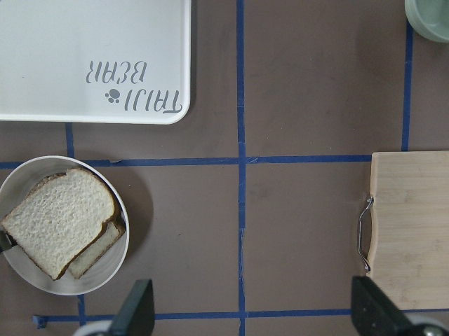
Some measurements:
In 3D, how far are the fingertips from the bread located at (66, 213), in cm?
Answer: ~36.0 cm.
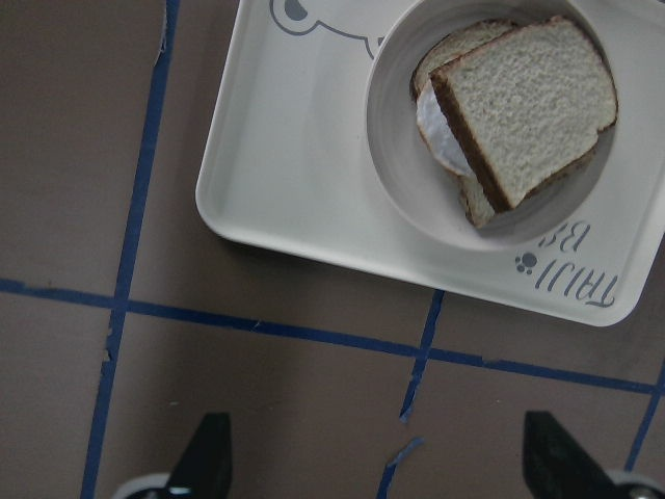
In 3D, how far are the fingertips from the bread located at (527, 101), in cm?
Answer: ~24.3 cm.
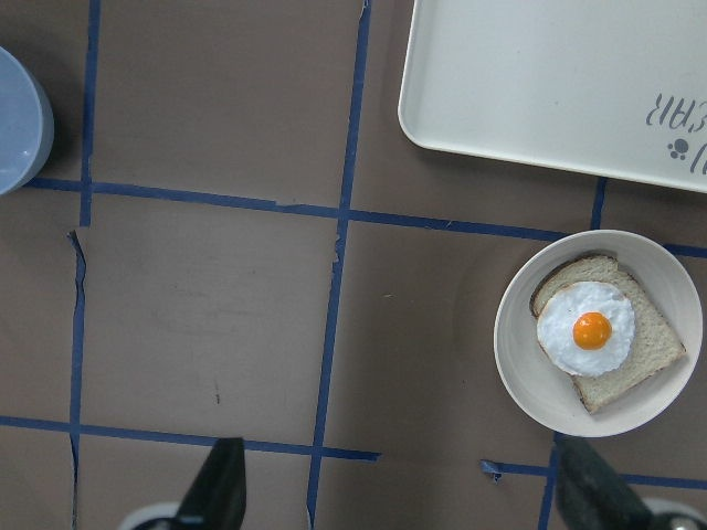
In 3D, how far are the fingertips from the bread, in cm?
Answer: ~42.5 cm.
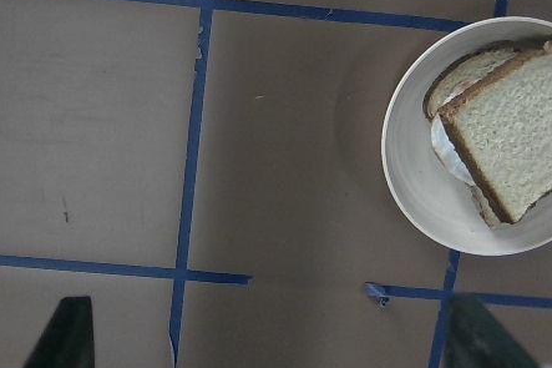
In 3D, how far are the fingertips from the bread located at (527, 126), in cm?
Answer: ~38.0 cm.
